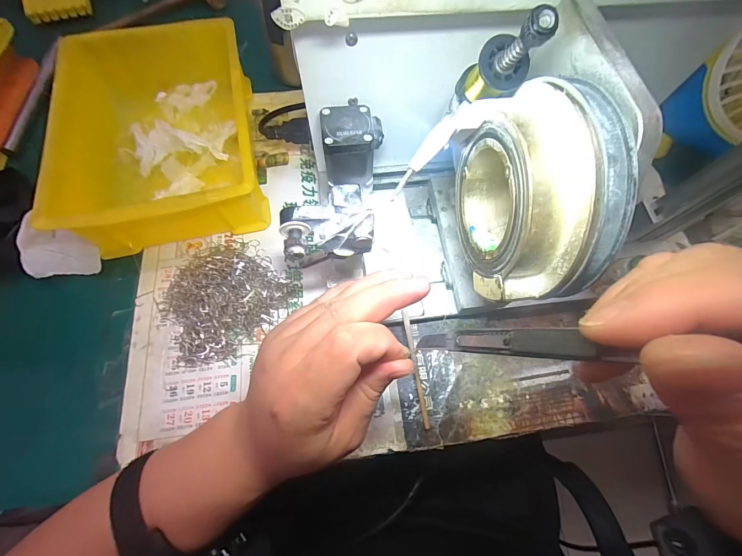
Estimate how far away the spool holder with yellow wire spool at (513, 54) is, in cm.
16.9
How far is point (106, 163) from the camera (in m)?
0.304
